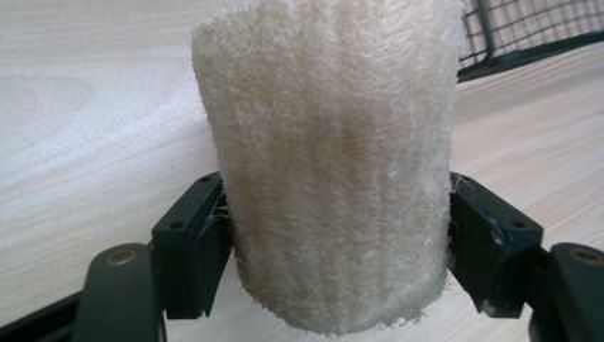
Q1. Q: distance between the point at (204,240) and the cream loofah roll at (328,156)?
1: 0.039m 2: 0.022m
A1. 1

Q2. Is the cream loofah roll at (328,156) nearer to the point the photo was taken from than the point at (483,137)?
1: Yes 2: No
A2. 1

Q3. How far is the point at (382,180) located from the point at (557,314)?
1: 0.044m 2: 0.031m
A3. 1

Q4. Let me know the depth of the point at (557,314).
1: 0.027m 2: 0.059m
A4. 2

Q5. Could you estimate how far the point at (439,220) is from the camera?
1: 0.061m 2: 0.108m
A5. 1

Q6. please estimate depth for the point at (204,240)
1: 0.044m 2: 0.072m 3: 0.027m
A6. 2

